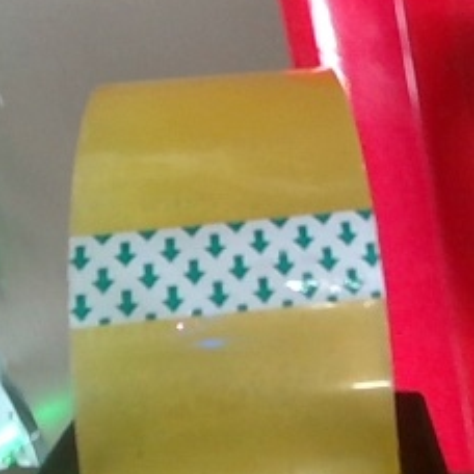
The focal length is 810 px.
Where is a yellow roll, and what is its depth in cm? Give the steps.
Location: (229, 369)
Endpoints: (72, 363), (386, 332)
Size in the image = sqrt((386 - 72)^2 + (363 - 332)^2) = 316 px
Real size: about 5.0 cm
Distance = focal length * real size / size in the image = 810 * 5.0 / 316 = 12.8 cm
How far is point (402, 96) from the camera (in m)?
0.26
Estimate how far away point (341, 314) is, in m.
0.13
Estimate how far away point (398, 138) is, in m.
0.26
